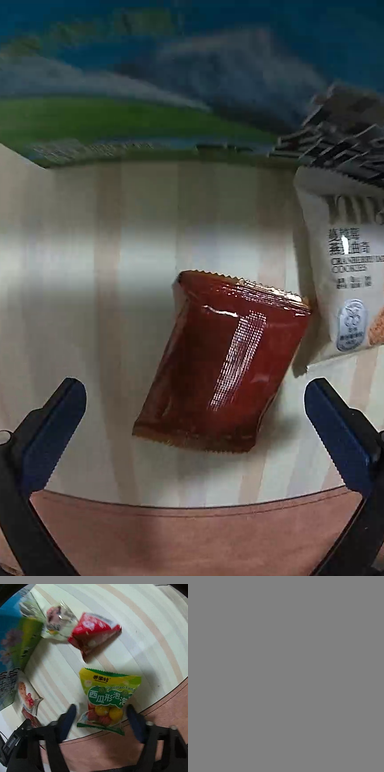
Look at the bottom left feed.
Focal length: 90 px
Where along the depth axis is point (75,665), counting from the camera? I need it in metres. Depth: 0.117 metres.
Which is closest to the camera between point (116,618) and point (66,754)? Point (116,618), it seems.
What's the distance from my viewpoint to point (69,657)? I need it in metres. The camera is 0.118 metres from point (69,657).
